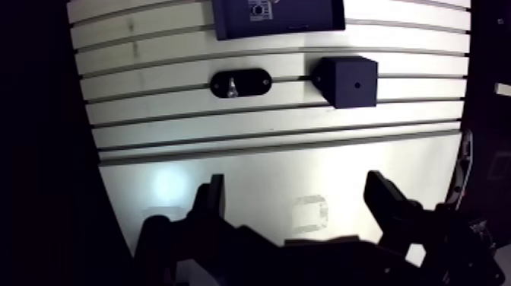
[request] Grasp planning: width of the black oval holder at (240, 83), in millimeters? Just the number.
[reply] 45
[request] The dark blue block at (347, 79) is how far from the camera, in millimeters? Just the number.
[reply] 423
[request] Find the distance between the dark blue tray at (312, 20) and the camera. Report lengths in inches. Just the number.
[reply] 17.5
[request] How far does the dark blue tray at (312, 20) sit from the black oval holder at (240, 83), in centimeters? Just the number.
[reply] 16.2
